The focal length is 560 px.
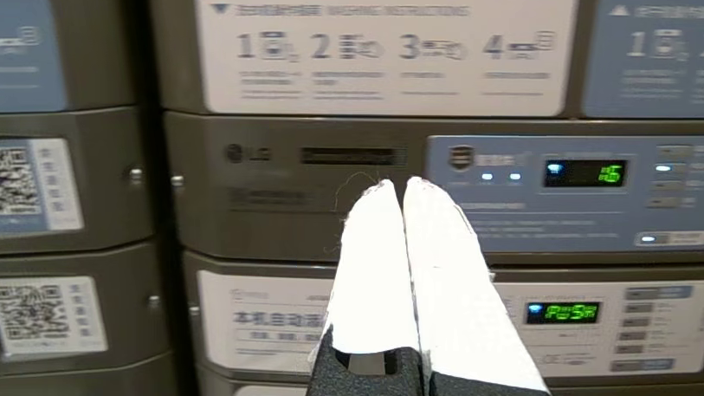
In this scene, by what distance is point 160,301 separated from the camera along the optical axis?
58.0 centimetres

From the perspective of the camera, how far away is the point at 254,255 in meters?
0.51

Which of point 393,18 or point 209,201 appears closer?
point 393,18

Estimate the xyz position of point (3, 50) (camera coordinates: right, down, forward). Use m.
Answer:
(-0.281, -0.118, 0.459)

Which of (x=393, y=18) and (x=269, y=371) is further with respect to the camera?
(x=269, y=371)

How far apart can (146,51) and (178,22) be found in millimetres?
74

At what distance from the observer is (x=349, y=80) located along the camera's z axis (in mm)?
447

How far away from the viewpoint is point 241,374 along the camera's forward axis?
55.7 cm

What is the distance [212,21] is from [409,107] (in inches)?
6.53

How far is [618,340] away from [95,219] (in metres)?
0.50

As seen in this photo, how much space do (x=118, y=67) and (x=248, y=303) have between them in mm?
239

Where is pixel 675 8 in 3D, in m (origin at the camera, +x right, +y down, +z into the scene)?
(0.241, -0.141, 0.422)

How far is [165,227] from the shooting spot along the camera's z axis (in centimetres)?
56.4

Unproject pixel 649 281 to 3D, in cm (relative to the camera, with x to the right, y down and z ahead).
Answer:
(26.9, 7.5, 50.5)

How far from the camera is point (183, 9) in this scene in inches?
17.51

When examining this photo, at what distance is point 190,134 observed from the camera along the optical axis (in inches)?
18.94

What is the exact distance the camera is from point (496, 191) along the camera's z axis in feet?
1.55

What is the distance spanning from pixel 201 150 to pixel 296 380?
0.24 metres

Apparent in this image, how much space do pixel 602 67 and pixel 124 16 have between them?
393 millimetres

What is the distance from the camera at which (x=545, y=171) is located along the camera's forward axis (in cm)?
46.6
